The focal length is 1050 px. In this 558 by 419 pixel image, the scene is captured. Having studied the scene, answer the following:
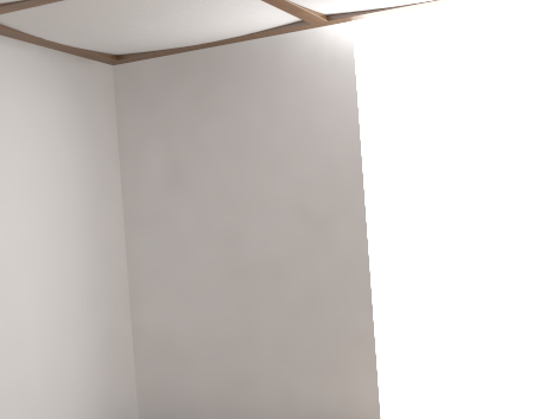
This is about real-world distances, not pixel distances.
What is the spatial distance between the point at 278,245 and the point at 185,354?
0.97m

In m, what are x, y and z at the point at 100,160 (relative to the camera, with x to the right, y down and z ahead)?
(-1.15, -0.31, 6.81)

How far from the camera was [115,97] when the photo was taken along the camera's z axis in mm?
7031

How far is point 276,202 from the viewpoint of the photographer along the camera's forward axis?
21.4 feet

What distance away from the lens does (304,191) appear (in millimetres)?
6438

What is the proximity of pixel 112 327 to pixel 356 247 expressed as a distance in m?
1.68

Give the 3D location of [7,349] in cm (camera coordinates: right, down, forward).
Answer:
(-151, 78, 578)

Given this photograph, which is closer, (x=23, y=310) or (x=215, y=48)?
(x=23, y=310)

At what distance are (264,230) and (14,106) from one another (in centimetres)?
167

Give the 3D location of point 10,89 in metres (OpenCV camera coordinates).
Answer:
(-1.54, -0.68, 6.05)

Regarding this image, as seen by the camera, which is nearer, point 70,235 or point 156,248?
point 70,235

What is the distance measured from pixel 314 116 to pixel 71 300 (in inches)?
72.7

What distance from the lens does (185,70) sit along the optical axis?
22.3ft

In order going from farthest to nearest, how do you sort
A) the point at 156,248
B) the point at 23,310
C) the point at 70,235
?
the point at 156,248 → the point at 70,235 → the point at 23,310

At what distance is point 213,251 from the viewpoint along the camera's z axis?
669 centimetres

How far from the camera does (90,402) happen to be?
253 inches

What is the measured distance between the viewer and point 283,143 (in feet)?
21.4

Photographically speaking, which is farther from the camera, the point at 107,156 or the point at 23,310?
the point at 107,156

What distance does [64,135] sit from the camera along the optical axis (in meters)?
6.48

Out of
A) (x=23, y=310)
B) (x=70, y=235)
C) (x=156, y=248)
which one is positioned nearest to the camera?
(x=23, y=310)

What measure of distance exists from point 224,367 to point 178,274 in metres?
0.68

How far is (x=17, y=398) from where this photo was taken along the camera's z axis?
5.81 metres

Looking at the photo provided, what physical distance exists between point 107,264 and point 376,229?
1748 millimetres
